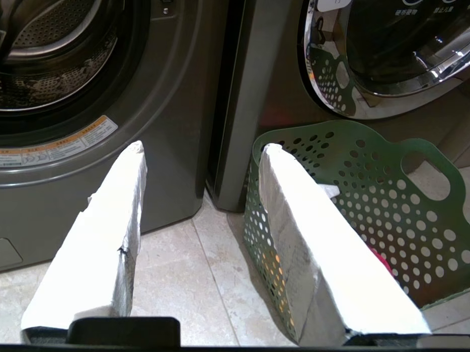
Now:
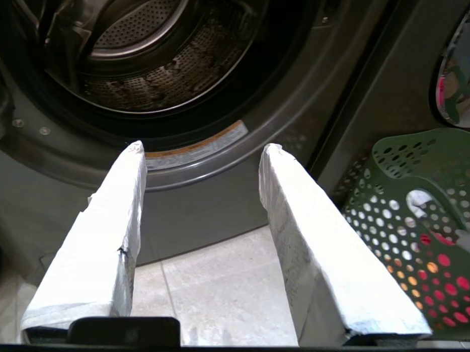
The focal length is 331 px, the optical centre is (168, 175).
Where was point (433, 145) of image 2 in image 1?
[333, 139]
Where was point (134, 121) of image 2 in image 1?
[2, 118]
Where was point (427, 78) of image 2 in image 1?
[296, 68]
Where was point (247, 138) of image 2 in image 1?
[117, 132]
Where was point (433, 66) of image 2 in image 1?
[297, 56]
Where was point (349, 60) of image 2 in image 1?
[198, 50]
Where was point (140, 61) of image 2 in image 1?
[57, 60]
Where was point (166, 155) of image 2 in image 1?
[32, 151]
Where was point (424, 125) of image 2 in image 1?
[315, 118]
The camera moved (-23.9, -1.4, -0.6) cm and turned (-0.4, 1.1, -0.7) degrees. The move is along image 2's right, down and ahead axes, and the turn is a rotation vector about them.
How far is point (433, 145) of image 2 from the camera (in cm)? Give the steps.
In image 1: (333, 139)
Lens distortion: too large to triangulate
Depth ≈ 70.2 cm
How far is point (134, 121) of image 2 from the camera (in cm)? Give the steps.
In image 1: (2, 118)
Lens distortion: small
With the camera's turn undone = (2, 118) rotated by (0.4, -1.1, 0.7) degrees = (-6, 113)
Disparity in x = -6 − 134 = -140 px
Pixels from centre = -6 − 168 = -174 px
Depth = (focal length × move right − pixels from centre × move ahead) ÷ disparity = (331 × (-23.9) − (-174) × (-0.6)) ÷ (-140) = (-7910.9 − 104.4) ÷ (-140) = -8015.3 ÷ (-140) = 57.3 cm
